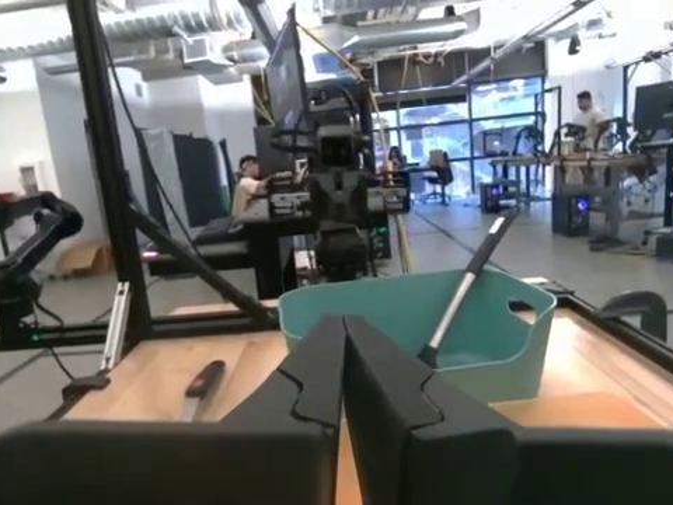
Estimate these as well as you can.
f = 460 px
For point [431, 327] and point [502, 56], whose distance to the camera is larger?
point [502, 56]
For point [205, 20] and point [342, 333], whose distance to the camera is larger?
point [205, 20]
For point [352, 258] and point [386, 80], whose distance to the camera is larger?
point [386, 80]
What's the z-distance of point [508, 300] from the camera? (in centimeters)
55.5
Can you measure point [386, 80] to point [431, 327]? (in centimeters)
538.7
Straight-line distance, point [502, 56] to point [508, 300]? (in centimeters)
567.7
